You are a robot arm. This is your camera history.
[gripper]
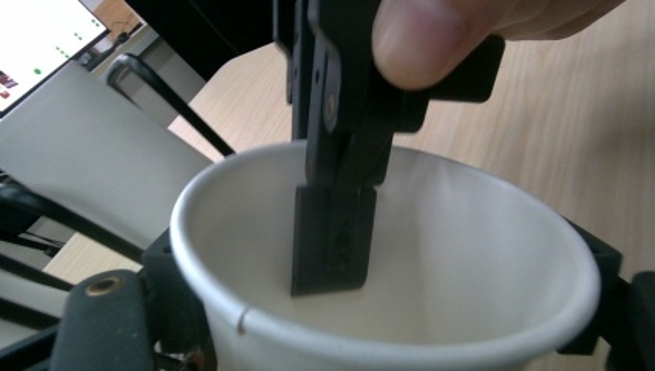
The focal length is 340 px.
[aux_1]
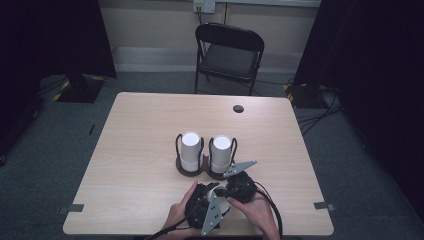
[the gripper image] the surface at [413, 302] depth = 97 millimetres
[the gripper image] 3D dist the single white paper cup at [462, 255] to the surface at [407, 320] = 25 millimetres
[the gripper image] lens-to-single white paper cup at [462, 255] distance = 91 millimetres
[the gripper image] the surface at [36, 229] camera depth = 1209 millimetres
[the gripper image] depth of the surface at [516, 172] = 164 millimetres
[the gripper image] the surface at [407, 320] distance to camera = 97 millimetres
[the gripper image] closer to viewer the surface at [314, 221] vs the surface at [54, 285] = the surface at [314, 221]
